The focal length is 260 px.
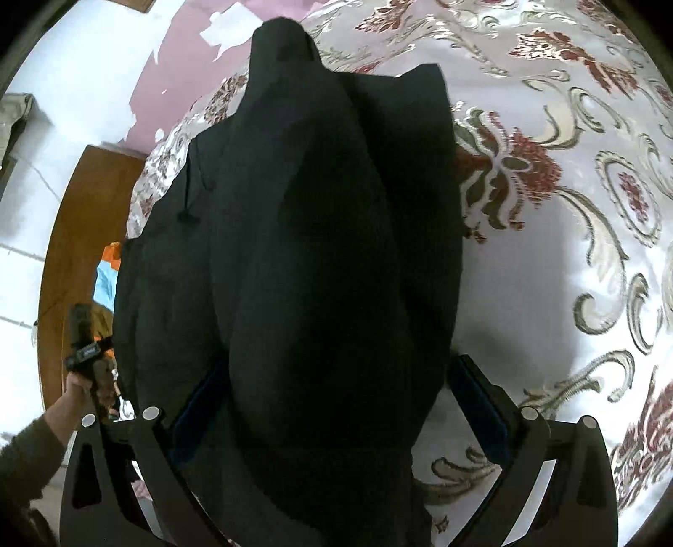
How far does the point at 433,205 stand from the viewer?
100mm

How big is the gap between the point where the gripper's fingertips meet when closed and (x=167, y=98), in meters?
1.23

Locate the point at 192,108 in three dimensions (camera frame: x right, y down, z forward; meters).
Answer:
(-0.456, -0.545, 0.567)

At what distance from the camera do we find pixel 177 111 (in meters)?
0.78

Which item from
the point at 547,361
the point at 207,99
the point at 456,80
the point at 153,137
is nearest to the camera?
the point at 547,361

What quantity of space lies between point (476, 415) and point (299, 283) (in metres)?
0.07

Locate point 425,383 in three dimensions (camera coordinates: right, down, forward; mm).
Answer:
(34, 40, 93)

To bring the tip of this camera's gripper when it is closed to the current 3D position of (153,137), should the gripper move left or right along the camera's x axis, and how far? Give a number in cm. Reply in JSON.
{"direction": "left", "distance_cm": 96.1}

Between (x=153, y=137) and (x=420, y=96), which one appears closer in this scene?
(x=420, y=96)

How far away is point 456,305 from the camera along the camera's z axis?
9.6 cm

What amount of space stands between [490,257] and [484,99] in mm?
85

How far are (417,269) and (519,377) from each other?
0.06 metres

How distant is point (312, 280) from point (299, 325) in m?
0.01

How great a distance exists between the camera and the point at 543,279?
0.253 ft

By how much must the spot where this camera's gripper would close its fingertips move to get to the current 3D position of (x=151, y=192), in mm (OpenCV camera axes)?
(-812, -429, 712)

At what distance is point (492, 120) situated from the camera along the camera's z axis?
0.292 ft

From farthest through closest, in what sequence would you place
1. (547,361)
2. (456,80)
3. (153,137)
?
1. (153,137)
2. (456,80)
3. (547,361)

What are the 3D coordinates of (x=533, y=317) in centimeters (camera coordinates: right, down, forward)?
(7.5, 1.3, 7.8)

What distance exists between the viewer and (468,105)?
0.315ft

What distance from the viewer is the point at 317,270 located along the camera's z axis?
0.07m

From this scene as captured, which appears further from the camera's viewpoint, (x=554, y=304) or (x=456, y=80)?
(x=456, y=80)

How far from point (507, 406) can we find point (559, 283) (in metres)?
0.05

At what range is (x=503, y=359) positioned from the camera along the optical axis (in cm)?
8.5

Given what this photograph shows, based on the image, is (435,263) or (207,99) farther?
(207,99)

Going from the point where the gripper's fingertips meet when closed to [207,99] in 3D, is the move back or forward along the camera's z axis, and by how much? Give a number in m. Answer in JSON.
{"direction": "forward", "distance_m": 0.404}

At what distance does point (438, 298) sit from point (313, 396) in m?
0.06

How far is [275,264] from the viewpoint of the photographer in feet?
0.25
